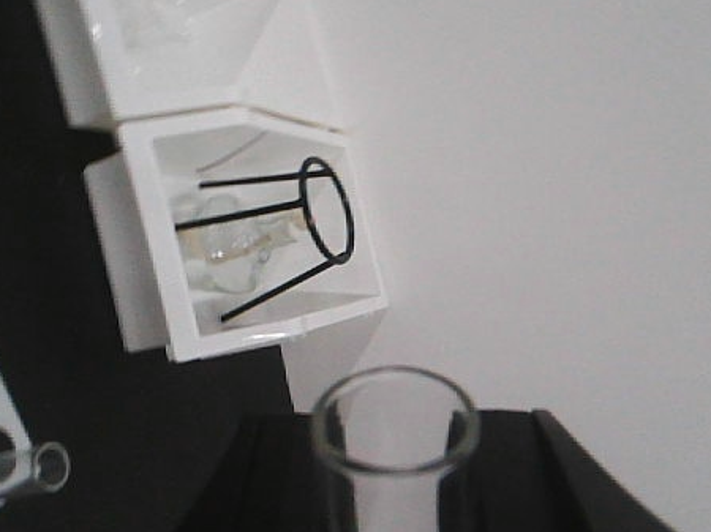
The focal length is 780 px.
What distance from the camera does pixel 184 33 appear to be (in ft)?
2.31

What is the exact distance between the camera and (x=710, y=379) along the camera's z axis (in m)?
0.59

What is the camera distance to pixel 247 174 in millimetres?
638

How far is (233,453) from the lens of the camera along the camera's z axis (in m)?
0.11

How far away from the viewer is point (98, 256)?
1.799 ft

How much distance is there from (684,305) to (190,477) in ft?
1.29

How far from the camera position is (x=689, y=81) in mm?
584

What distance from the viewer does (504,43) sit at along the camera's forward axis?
0.63 m

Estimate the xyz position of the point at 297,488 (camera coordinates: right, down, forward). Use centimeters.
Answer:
(-0.7, 2.8, 9.8)

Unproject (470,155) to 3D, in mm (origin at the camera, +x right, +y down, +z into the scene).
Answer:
(96, -92, 645)

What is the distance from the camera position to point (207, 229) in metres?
0.55

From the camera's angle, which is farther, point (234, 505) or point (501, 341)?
point (501, 341)

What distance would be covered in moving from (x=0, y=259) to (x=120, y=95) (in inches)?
4.83

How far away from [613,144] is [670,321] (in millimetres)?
146

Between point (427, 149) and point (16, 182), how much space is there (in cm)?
31.7

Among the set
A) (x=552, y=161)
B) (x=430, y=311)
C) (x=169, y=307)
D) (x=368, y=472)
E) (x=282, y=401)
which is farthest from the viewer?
(x=282, y=401)

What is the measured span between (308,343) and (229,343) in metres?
0.21

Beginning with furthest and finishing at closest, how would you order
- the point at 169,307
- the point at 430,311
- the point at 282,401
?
the point at 282,401 → the point at 430,311 → the point at 169,307

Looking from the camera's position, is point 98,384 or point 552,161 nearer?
point 98,384

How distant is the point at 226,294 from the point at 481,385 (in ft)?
0.74

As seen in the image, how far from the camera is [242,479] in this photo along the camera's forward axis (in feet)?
0.33

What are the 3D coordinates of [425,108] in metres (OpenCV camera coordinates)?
(0.060, -0.134, 0.656)

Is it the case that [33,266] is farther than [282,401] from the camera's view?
No
